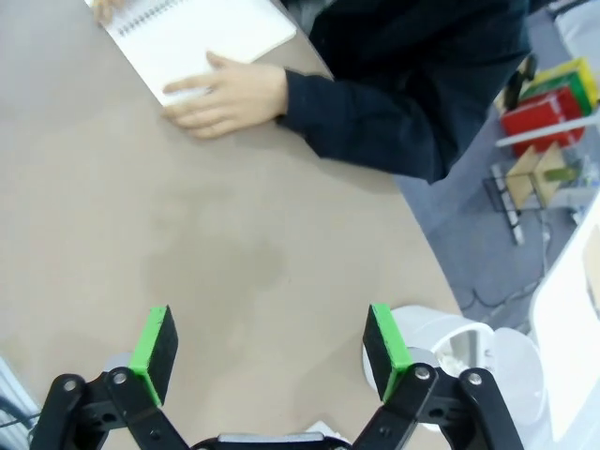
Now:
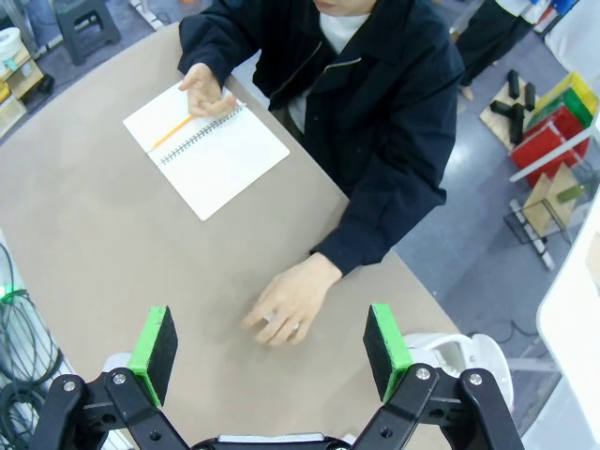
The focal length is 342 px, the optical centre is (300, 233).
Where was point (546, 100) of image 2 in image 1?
[546, 76]
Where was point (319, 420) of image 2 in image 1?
[283, 404]
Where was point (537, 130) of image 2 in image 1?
[535, 102]
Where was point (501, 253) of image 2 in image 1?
[473, 216]
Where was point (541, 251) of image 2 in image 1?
[513, 224]
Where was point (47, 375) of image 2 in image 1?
out of view
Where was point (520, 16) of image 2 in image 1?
out of view
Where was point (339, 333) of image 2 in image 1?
[323, 295]
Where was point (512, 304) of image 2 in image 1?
[476, 270]
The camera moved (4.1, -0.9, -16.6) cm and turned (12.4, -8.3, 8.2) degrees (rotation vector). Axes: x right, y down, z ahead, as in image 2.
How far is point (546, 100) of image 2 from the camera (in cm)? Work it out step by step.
Same point in image 1: (546, 76)
Lens distortion: too large to triangulate
Depth ≈ 185.8 cm
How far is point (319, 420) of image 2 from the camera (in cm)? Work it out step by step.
Same point in image 1: (283, 404)
Lens distortion: too large to triangulate
Depth ≈ 52.3 cm
